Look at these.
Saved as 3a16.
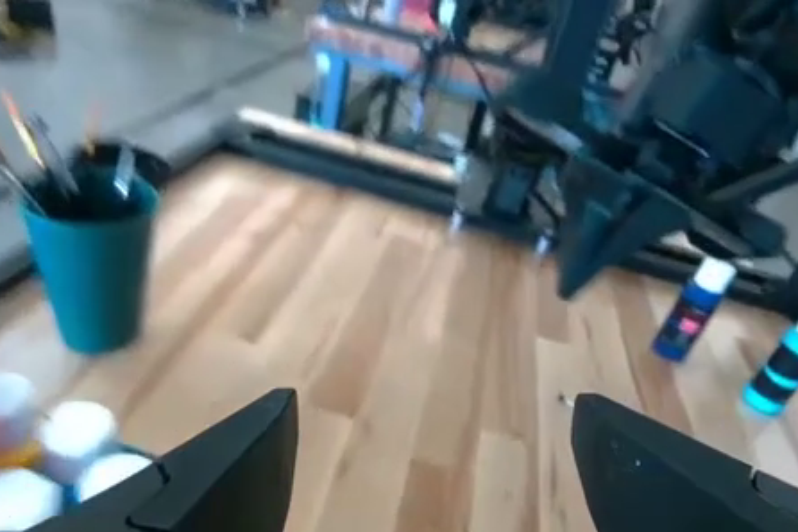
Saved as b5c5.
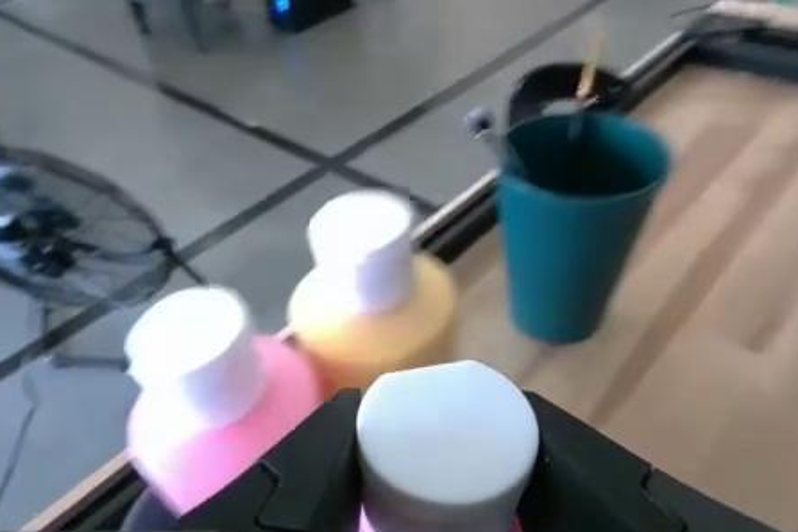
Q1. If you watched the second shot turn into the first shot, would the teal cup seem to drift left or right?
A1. left

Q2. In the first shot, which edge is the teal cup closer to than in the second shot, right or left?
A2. left

